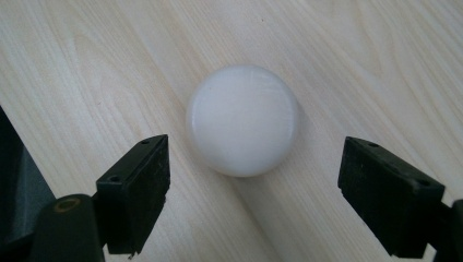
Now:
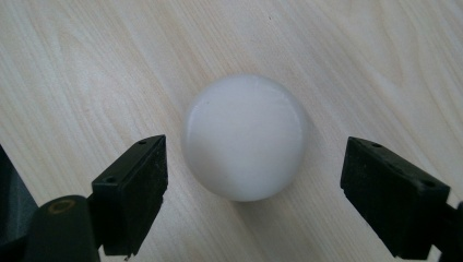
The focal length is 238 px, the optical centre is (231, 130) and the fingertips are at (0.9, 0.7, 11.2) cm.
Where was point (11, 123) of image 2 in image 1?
[29, 116]
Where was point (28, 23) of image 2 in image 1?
[47, 27]
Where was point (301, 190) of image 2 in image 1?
[295, 171]
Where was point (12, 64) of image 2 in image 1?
[32, 64]
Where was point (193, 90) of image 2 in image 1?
[195, 82]
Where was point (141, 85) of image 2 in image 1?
[148, 80]
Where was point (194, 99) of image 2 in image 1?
[198, 86]
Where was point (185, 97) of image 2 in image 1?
[187, 90]
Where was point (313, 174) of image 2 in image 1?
[306, 157]
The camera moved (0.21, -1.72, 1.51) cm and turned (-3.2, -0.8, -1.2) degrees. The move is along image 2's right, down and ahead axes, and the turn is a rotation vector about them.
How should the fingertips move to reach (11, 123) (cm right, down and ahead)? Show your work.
In image 1: (29, 116)
Lens distortion: small
Without the rotation = (29, 116) rotated by (3.2, 0.8, 1.2) degrees = (34, 99)
Parallax in y = 99 - 123 = -24 px
Pixels from centre = 99 - 130 = -31 px
Depth = (focal length * move down - pixels from centre * move ahead) / parallax = (238 * (-1.72) - (-31) * 1.51) / (-24) = (-409.36 - (-46.81)) / (-24) = -362.55 / (-24) = 15.1 cm
Right of the camera = (x - centre x) * depth / focal length = (11 - 231) * 15.1 / 238 = -14.0 cm
Down from the camera = (y - centre y) * depth / focal length = (123 - 130) * 15.1 / 238 = -0.4 cm
Offset = (right, down, depth) - fingertips = (-14.0, -0.4, 15.1) - (0.9, 0.7, 11.2) = (-14.9, -1.1, 3.9) cm
Between the fingers? no
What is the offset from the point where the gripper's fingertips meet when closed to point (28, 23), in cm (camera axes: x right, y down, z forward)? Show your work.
In image 1: (47, 27)
Lens distortion: small
Without the rotation = (47, 27) rotated by (3.2, 0.8, 1.2) degrees = (50, 8)
Parallax in x = 50 - 28 = 22 px
Pixels from centre = 50 - 231 = -181 px
Depth = (focal length * move right - pixels from centre * move ahead) / parallax = (238 * 0.21 - (-181) * 1.51) / 22 = (49.98 - (-273.31)) / 22 = 323.29 / 22 = 14.7 cm
Right of the camera = (x - centre x) * depth / focal length = (28 - 231) * 14.7 / 238 = -12.5 cm
Down from the camera = (y - centre y) * depth / focal length = (23 - 130) * 14.7 / 238 = -6.6 cm
Offset = (right, down, depth) - fingertips = (-12.5, -6.6, 14.7) - (0.9, 0.7, 11.2) = (-13.4, -7.3, 3.5) cm
Between the fingers? no
